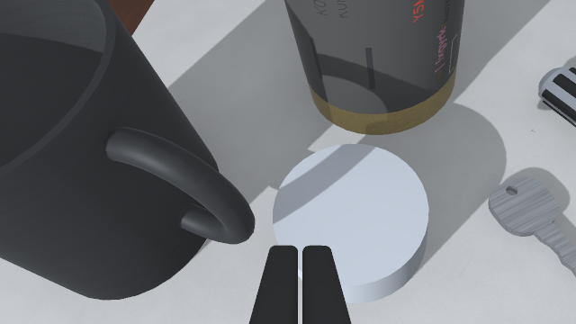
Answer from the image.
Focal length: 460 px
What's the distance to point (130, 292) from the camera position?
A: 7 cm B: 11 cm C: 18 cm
C
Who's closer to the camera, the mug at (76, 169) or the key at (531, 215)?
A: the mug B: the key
A
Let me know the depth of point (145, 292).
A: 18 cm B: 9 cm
A
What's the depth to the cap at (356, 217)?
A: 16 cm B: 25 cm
A
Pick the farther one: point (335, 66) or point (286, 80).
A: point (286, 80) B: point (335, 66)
A
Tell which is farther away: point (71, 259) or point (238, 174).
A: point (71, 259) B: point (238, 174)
B
